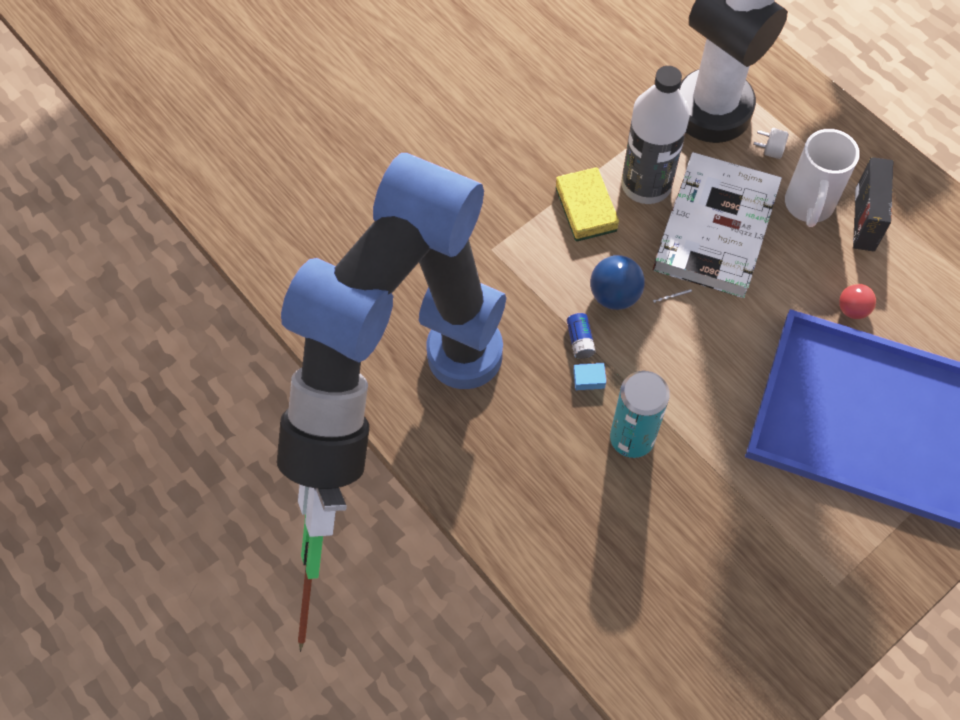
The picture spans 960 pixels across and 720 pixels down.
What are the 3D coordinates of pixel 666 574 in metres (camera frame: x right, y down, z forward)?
(0.208, 0.240, 1.295)

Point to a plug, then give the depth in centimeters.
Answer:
(774, 142), 152.2 centimeters

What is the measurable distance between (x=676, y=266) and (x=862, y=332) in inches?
9.34

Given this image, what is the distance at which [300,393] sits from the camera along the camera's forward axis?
3.442 ft

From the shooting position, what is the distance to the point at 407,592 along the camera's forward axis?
2.223m

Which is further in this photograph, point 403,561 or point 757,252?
point 403,561

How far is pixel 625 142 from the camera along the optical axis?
1554 millimetres

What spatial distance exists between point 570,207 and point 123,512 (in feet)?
4.148

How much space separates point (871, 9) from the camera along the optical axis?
284.6cm

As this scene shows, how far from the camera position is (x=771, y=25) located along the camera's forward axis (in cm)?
138.1

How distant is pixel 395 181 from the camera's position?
1.007m

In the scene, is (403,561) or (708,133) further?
(403,561)

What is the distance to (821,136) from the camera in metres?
1.431

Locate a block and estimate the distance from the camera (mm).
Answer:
[589,376], 1384 mm

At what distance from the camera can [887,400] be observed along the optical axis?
1380 millimetres

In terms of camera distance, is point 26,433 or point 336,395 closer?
point 336,395

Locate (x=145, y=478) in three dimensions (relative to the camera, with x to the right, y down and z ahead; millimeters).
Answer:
(-673, 238, 2331)

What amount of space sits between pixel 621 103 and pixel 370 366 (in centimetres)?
51.4

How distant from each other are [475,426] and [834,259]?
20.02 inches
